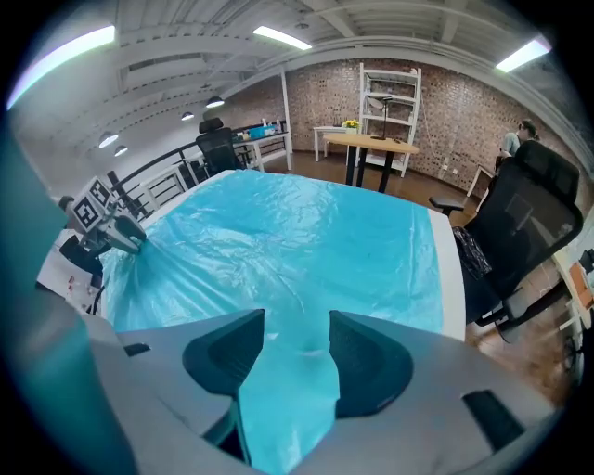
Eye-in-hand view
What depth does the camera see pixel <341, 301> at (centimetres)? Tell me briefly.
The depth is 14.6 cm.
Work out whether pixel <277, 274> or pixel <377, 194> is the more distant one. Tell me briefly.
Pixel <377, 194> is farther.
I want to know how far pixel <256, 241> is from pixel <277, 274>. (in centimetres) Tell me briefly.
Roughly 7.5 cm.
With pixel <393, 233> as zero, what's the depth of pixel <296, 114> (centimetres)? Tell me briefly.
The gap is 287.4 cm.
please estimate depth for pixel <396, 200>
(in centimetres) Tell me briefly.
Roughly 27.2 cm from the viewpoint.
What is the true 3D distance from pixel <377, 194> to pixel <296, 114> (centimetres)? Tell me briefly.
I get 435.9 cm.
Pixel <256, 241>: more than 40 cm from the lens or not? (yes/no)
No
